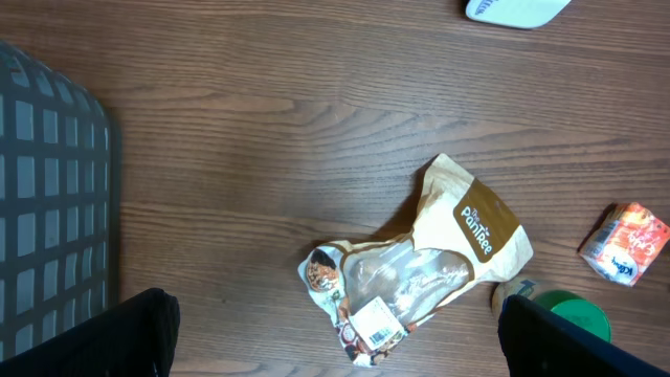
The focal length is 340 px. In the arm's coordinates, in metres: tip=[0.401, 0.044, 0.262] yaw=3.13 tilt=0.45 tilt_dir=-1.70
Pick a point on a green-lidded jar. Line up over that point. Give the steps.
Green-lidded jar: pixel (571, 307)
Spot straight below the gripper: (321, 218)
Error right in the picture ≈ 0.218 m
Error up in the picture ≈ -0.068 m
Picture right, in the arm's axes = (cos(yaw), sin(yaw)) = (cos(3.13), sin(3.13)) = (-1.000, 0.012)
Picture up, in the arm's axes = (-sin(yaw), cos(yaw)) = (-0.012, -1.000)
Move = error right · picture right + error up · picture up = 0.218 · (-1.000, 0.012) + (-0.068) · (-0.012, -1.000) = (-0.217, 0.071) m
Target = tip + move = (0.401, 0.044) + (-0.217, 0.071) = (0.184, 0.115) m
Distance to move = √((-0.217)² + 0.071²) = 0.228 m
Lined up before moving (within 0.02 m)? 0.228 ≥ 0.02, so no
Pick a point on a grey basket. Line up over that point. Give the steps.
Grey basket: pixel (59, 202)
Spot straight below the gripper: (321, 218)
Error right in the picture ≈ -0.188 m
Error up in the picture ≈ 0.021 m
Picture right, in the arm's axes = (cos(yaw), sin(yaw)) = (cos(3.13), sin(3.13)) = (-1.000, 0.012)
Picture up, in the arm's axes = (-sin(yaw), cos(yaw)) = (-0.012, -1.000)
Move = error right · picture right + error up · picture up = -0.188 · (-1.000, 0.012) + 0.021 · (-0.012, -1.000) = (0.188, -0.023) m
Target = tip + move = (0.401, 0.044) + (0.188, -0.023) = (0.589, 0.021) m
Distance to move = √(0.188² + (-0.023)²) = 0.189 m
Lined up before moving (within 0.02 m)? 0.189 ≥ 0.02, so no
